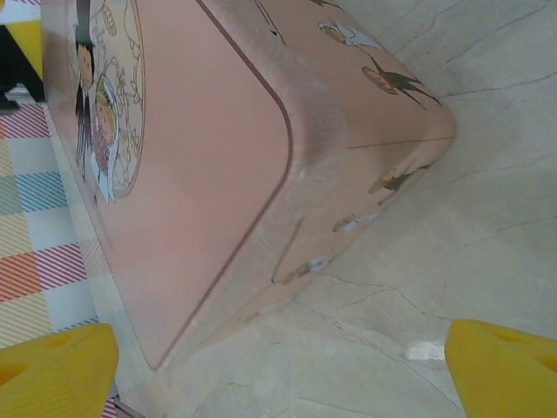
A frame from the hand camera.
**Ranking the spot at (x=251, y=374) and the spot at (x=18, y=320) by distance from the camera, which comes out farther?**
The spot at (x=18, y=320)

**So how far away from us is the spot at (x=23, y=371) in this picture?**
0.069 meters

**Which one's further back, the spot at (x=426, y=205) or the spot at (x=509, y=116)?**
The spot at (x=426, y=205)

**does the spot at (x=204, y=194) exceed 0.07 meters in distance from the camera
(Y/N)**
Y

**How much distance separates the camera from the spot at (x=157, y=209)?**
0.138 meters

